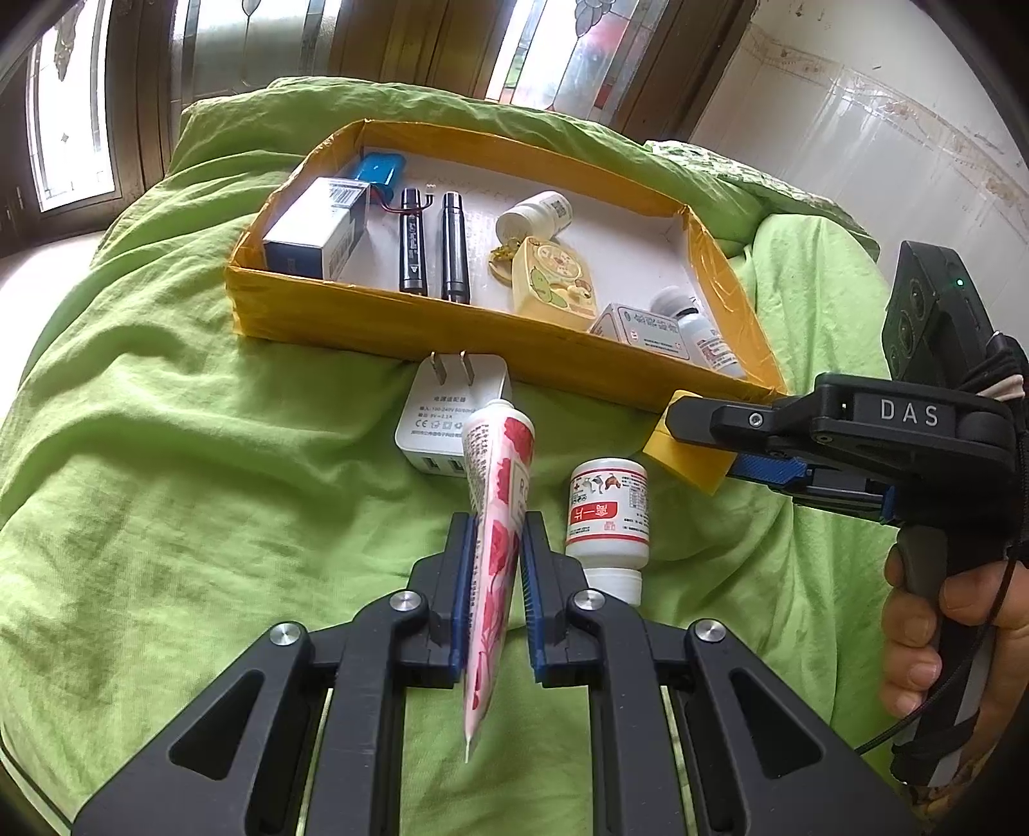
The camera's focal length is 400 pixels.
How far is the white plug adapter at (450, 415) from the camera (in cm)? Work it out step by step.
Real size: about 4.9 cm
Edges: (428, 473), (472, 360)
Apparent size = sqrt((472 - 428)^2 + (473 - 360)^2) = 121 px
Distance from the camera = focal length * real size / apparent size = 400 * 4.9 / 121 = 16.2 cm
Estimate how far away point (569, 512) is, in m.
0.162
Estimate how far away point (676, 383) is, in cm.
18.3
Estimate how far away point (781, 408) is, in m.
0.105
